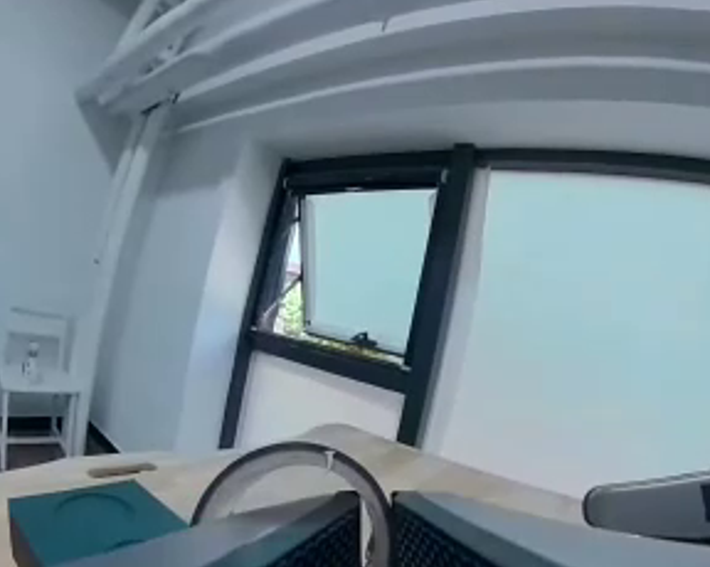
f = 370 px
the spot at pixel (x=181, y=417) distance from lens	1.5m
the spot at pixel (x=629, y=309) z-depth	1.0m
the spot at pixel (x=269, y=35) depth estimate	1.2m
the spot at pixel (x=521, y=25) distance from viewpoint	1.0m
estimated depth of the spot at pixel (x=477, y=25)	1.1m
